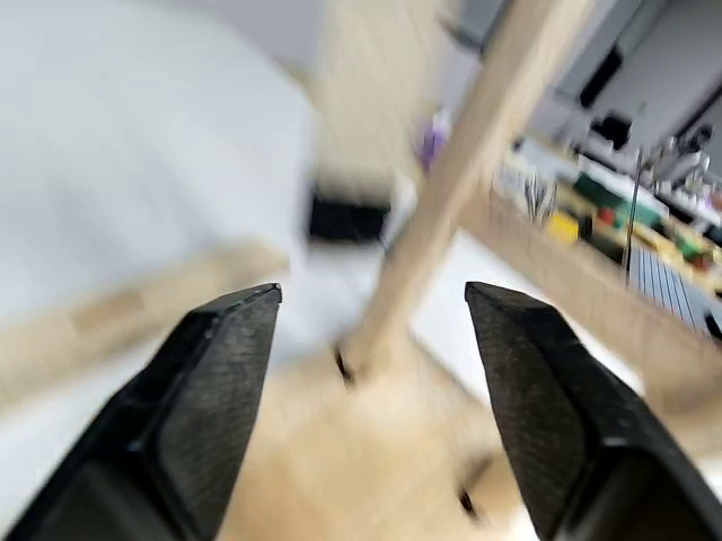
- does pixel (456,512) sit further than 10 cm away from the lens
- Yes.
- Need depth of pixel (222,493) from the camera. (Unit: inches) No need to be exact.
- 3 in.
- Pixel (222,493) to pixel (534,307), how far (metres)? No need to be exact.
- 0.07 m.
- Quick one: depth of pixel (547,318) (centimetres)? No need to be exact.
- 7 cm.
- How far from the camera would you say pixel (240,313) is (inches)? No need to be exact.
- 3 in.
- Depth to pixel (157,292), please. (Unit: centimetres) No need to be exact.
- 20 cm.
